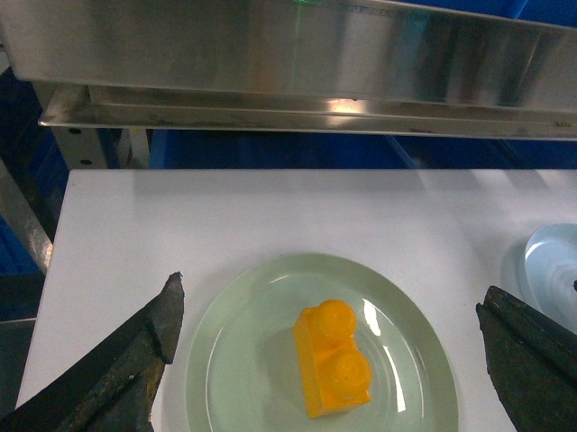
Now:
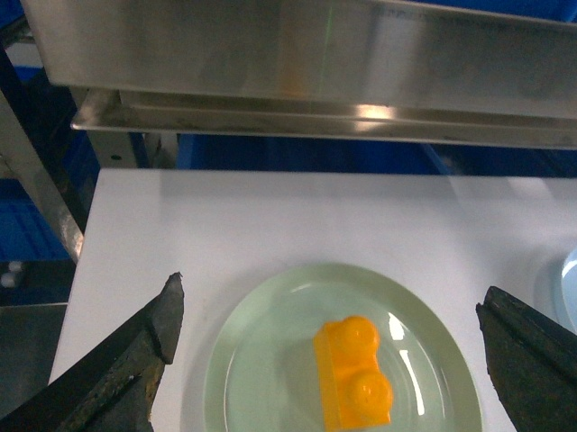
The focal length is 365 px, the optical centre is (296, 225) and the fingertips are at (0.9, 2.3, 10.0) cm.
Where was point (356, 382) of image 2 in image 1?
[336, 362]
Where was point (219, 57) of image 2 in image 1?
[189, 51]
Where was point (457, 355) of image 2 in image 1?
[432, 336]
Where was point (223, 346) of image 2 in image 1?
[202, 339]
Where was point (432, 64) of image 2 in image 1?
[398, 58]
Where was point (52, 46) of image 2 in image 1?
[17, 39]
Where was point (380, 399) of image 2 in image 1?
[360, 375]
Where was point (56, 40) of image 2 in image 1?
[21, 34]
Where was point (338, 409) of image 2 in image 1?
[320, 392]
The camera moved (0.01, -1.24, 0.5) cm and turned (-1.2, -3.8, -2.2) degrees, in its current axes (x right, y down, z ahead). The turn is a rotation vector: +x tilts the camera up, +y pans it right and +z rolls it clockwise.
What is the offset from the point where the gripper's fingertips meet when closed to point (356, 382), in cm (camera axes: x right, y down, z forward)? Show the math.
In image 1: (336, 362)
Lens distortion: small
With the camera's turn undone = (336, 362) rotated by (1.2, 3.8, 2.2) degrees = (355, 356)
Shift in y = 356 − 382 = -26 px
Pixels from centre = 356 − 225 = 131 px
Depth = (focal length × move down − pixels from centre × move ahead) ÷ shift = (365 × (-1.24) − 131 × 0.5) ÷ (-26) = (-452.6 − 65.5) ÷ (-26) = -518.1 ÷ (-26) = 19.9 cm
Right of the camera = (x − centre x) × depth ÷ focal length = (356 − 296) × 19.9 ÷ 365 = 3.3 cm
Down from the camera = (y − centre y) × depth ÷ focal length = (382 − 225) × 19.9 ÷ 365 = 8.6 cm
Offset = (right, down, depth) − fingertips = (3.3, 8.6, 19.9) − (0.9, 2.3, 10.0) = (2.4, 6.3, 9.9) cm
Would closing now pinch that exact spot? no
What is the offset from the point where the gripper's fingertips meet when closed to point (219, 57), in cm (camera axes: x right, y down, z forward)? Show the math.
In image 1: (189, 51)
Lens distortion: small
With the camera's turn undone = (189, 51) rotated by (1.2, 3.8, 2.2) degrees = (221, 41)
Shift in y = 41 − 57 = -16 px
Pixels from centre = 41 − 225 = -184 px
Depth = (focal length × move down − pixels from centre × move ahead) ÷ shift = (365 × (-1.24) − (-184) × 0.5) ÷ (-16) = (-452.6 − (-92)) ÷ (-16) = -360.6 ÷ (-16) = 22.5 cm
Right of the camera = (x − centre x) × depth ÷ focal length = (219 − 296) × 22.5 ÷ 365 = -4.7 cm
Down from the camera = (y − centre y) × depth ÷ focal length = (57 − 225) × 22.5 ÷ 365 = -10.4 cm
Offset = (right, down, depth) − fingertips = (-4.7, -10.4, 22.5) − (0.9, 2.3, 10.0) = (-5.6, -12.7, 12.5) cm
Would closing now pinch that exact spot? no
